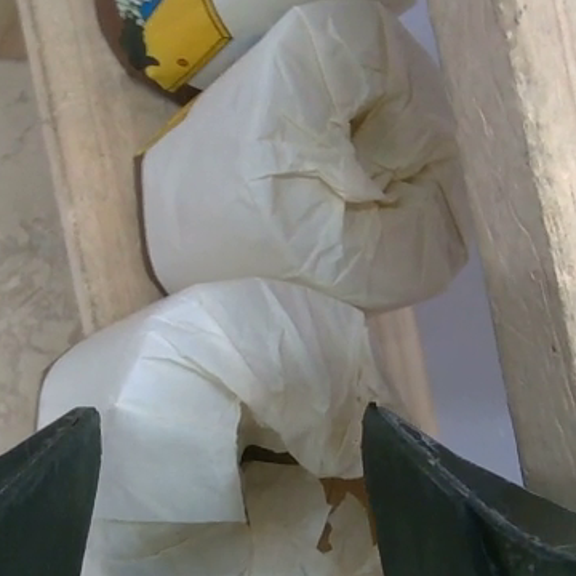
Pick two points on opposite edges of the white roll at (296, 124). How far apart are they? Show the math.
Actual span ≈ 9.2 cm
Edges: (287, 14), (310, 285)
Apparent span = √((310 - 287)² + (285 - 14)²) = 272 px
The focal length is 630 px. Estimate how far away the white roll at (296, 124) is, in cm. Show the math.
Depth = focal length · actual span / apparent span = 630 · 9.2 / 272 = 21.3 cm
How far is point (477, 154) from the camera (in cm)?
10.4
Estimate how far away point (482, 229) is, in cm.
10.6
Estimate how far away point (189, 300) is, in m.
0.180
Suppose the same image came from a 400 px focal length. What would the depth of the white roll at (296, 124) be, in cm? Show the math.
Depth = focal length · actual span / apparent span = 400 · 9.2 / 272 = 13.5 cm
